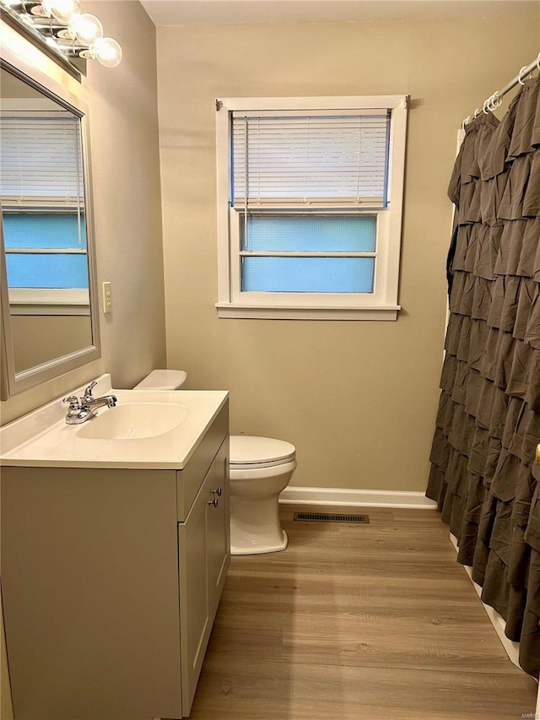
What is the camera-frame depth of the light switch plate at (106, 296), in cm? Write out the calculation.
Opposite edges: (106, 281), (107, 314)
Actual span across the line of sight ≈ 12.7 cm
Apparent span = √((107 − 106)² + (314 − 281)²) = 33 px
Focal length ≈ 510 px
Distance from the camera = focal length × actual span / apparent span = 510 × 12.7 / 33 = 196.3 cm
